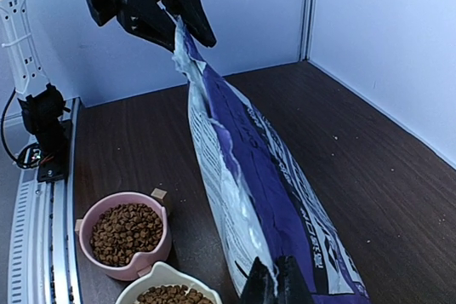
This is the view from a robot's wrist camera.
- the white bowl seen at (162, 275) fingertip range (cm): 27.0
